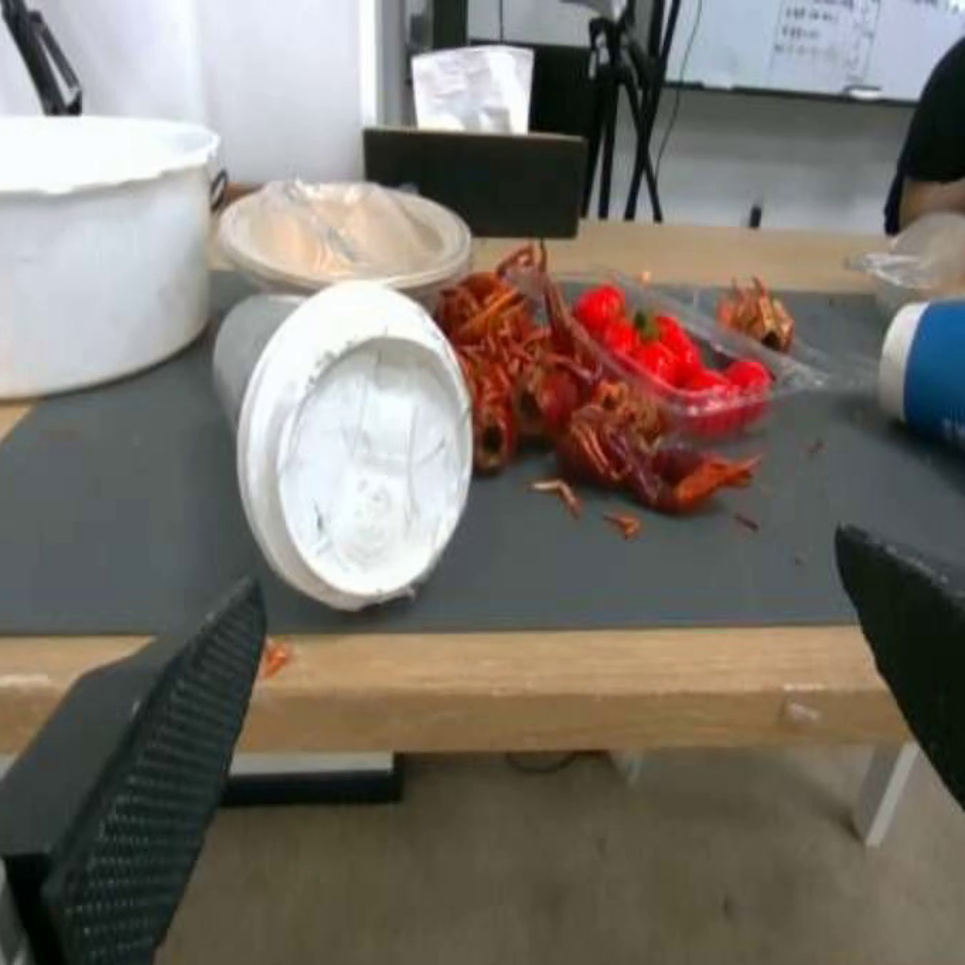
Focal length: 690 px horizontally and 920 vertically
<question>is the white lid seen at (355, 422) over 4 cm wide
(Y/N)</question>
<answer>Y</answer>
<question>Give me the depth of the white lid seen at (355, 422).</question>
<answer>around 27.3 cm</answer>
